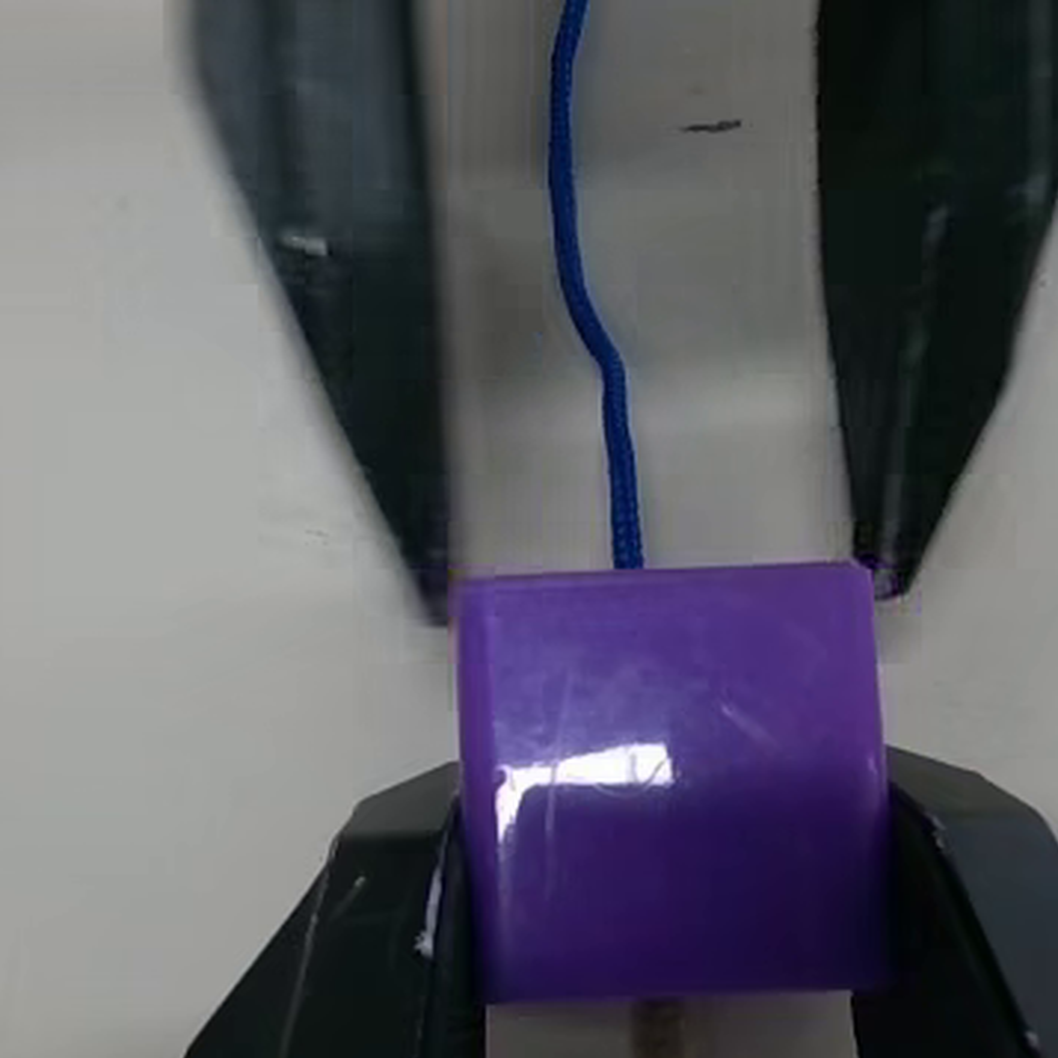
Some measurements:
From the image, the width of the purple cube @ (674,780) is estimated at 2.9 cm.
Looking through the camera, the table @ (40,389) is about 11.8 cm away.
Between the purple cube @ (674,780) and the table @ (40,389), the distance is 8.1 cm.
